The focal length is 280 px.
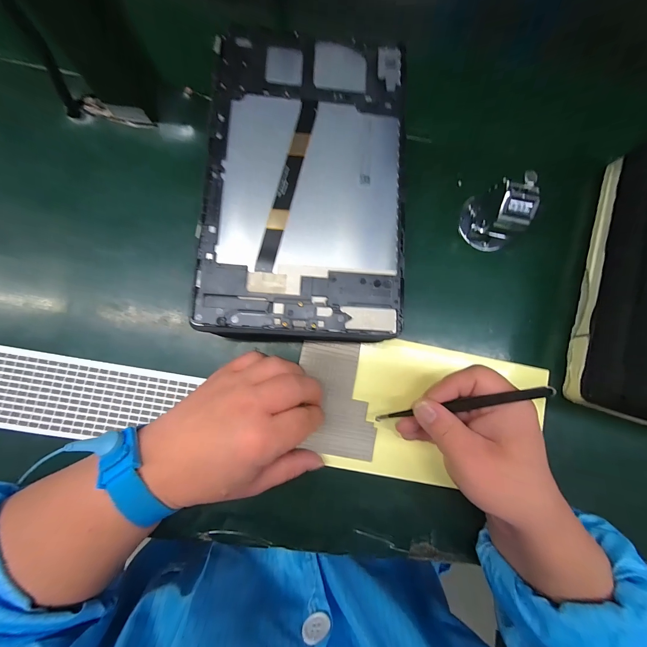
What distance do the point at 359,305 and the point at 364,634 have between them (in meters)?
0.234

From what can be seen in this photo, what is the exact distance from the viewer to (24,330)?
0.241 m

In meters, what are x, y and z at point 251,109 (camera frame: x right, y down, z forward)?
(-0.056, -0.167, 0.221)

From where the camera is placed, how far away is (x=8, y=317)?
0.783 ft

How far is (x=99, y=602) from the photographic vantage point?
0.179m

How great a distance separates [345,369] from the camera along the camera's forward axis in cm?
25.4

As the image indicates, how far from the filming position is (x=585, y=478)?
0.343m

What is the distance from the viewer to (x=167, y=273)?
0.271 m

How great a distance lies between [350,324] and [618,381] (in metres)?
0.220

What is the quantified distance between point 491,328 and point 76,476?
35.2 centimetres

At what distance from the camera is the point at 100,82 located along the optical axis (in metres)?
0.229

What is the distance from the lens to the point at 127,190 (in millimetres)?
262

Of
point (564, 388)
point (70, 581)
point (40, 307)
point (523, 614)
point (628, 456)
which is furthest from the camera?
point (628, 456)

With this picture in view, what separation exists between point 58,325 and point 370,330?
26.3cm

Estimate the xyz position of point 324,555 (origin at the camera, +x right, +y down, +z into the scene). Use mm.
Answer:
(1, 203, 248)

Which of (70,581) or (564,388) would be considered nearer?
(70,581)

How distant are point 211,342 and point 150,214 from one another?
0.461 ft

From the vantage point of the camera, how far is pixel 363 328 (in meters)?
0.204

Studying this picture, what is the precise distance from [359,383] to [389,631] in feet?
0.574

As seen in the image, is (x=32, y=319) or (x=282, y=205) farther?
(x=32, y=319)

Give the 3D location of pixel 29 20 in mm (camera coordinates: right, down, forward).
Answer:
(-202, -208, 194)

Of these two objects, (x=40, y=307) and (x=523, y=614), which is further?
(x=40, y=307)

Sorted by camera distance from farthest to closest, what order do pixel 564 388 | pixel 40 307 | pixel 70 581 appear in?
1. pixel 564 388
2. pixel 40 307
3. pixel 70 581
